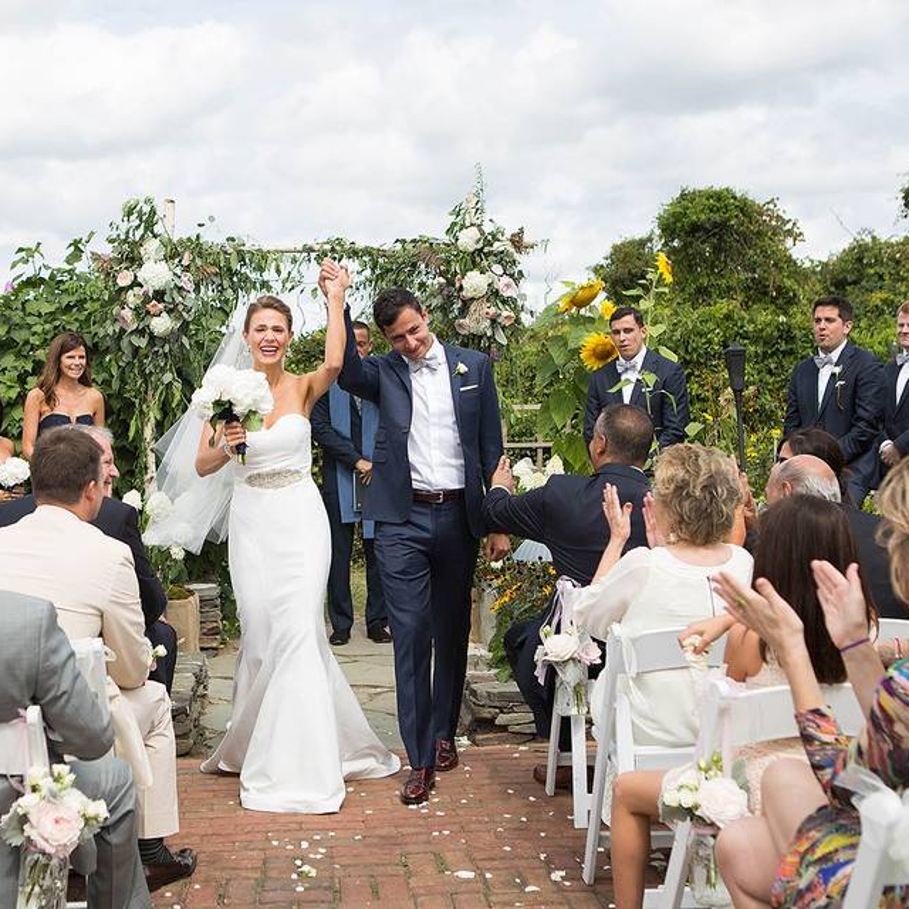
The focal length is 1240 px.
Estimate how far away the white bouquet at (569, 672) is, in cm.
487.9
